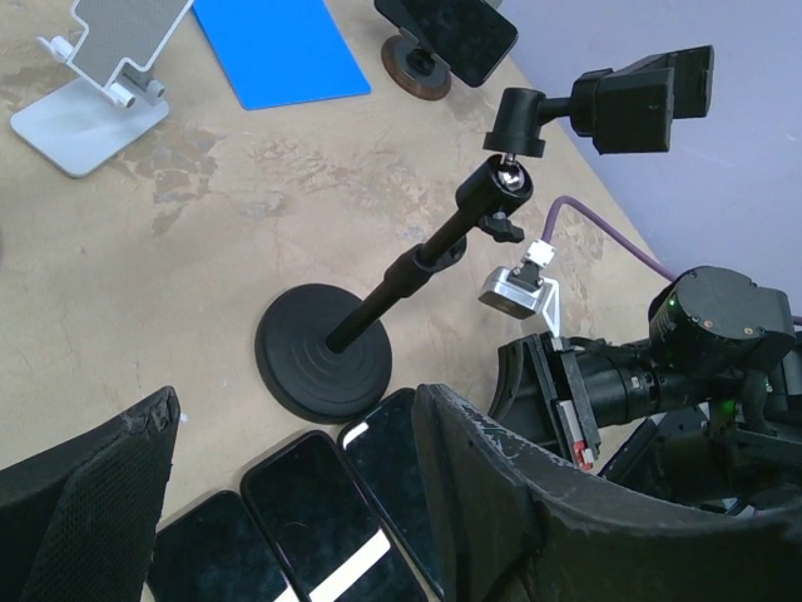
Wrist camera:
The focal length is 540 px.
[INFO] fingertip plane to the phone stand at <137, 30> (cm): 30.0
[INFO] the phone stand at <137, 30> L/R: left
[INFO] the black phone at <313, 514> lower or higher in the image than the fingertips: lower
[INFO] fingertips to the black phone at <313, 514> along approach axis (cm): 5.9
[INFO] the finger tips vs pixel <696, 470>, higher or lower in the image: higher
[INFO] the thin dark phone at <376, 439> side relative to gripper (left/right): right
